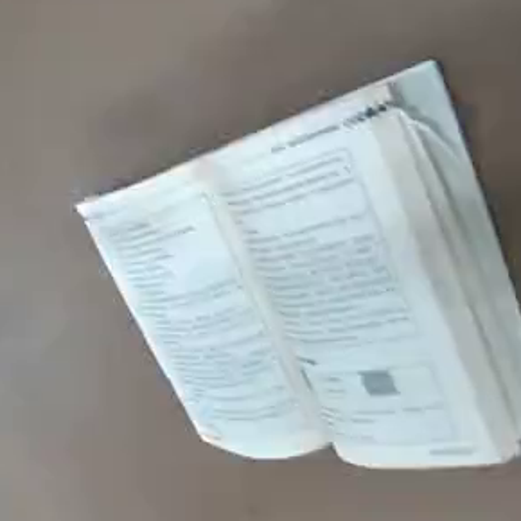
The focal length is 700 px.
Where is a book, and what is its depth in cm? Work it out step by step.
Location: (313, 281)
Edges: (255, 133), (391, 467)
Span in the image = sqrt((391 - 255)^2 + (467 - 133)^2) = 361 px
Physical span: about 24.2 cm
Depth = focal length * physical span / span in the image = 700 * 24.2 / 361 = 46.9 cm
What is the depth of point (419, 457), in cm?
46.8
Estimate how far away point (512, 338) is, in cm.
41.3
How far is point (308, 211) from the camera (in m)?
0.417
